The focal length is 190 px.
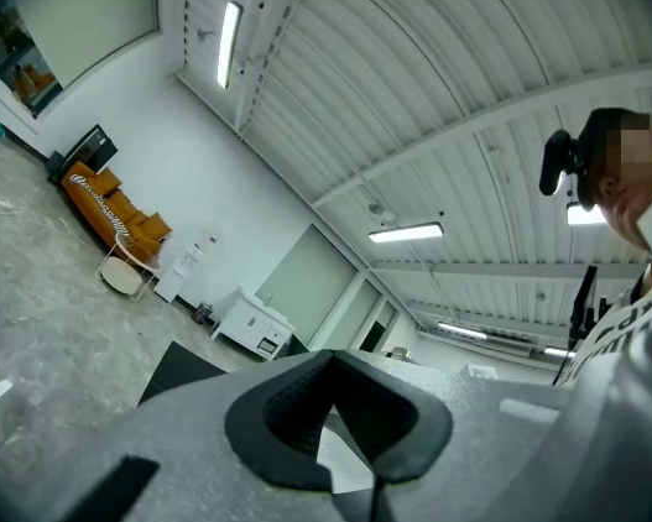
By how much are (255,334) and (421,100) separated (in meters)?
3.398

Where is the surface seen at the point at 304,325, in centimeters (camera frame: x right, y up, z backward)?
(-42.8, -131.2, -364.2)

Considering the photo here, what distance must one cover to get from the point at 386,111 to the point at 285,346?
144.00 inches

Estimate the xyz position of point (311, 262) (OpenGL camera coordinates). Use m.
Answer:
(-0.295, -0.036, -3.682)

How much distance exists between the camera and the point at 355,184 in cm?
231.9

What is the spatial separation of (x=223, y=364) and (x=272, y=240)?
2.077 meters

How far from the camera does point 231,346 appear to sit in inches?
99.70

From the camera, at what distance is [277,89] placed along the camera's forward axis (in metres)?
1.832

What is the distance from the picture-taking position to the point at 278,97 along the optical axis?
1930 mm

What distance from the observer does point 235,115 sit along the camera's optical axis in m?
2.620

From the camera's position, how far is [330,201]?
128.21 inches

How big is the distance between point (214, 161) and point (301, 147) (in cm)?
150.9

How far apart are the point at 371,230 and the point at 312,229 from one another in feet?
3.861

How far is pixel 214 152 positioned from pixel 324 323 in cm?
385.0

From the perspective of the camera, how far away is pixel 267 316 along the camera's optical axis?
8.797 ft

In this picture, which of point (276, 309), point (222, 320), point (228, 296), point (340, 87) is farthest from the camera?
point (276, 309)

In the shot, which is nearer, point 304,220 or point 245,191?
point 245,191

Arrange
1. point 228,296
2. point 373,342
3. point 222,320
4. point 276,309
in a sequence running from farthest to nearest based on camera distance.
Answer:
point 373,342 → point 276,309 → point 228,296 → point 222,320

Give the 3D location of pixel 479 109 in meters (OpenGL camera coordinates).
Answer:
(1.196, 1.195, -0.950)

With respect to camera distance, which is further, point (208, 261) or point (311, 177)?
point (311, 177)

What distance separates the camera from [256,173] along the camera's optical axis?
9.994 feet

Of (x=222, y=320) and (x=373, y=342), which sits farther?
(x=373, y=342)

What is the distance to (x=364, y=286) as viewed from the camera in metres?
4.456
